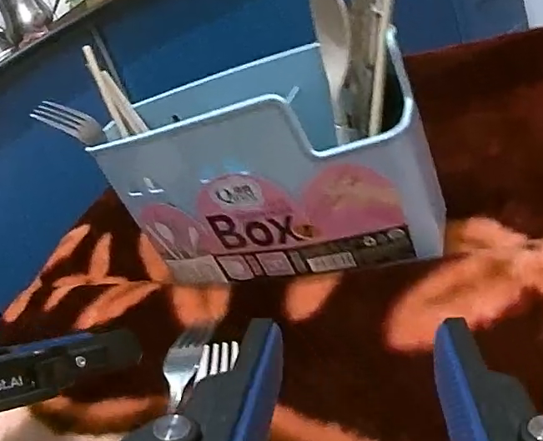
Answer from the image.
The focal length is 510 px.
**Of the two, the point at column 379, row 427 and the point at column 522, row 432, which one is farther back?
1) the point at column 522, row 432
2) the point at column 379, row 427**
2)

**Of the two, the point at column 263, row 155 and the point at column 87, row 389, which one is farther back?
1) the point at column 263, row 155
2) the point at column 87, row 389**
2)

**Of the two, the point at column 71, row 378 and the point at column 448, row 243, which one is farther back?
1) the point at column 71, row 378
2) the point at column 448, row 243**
2)

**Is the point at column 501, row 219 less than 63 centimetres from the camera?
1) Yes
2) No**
1)

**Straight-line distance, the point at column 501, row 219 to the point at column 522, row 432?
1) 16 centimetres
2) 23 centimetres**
2)

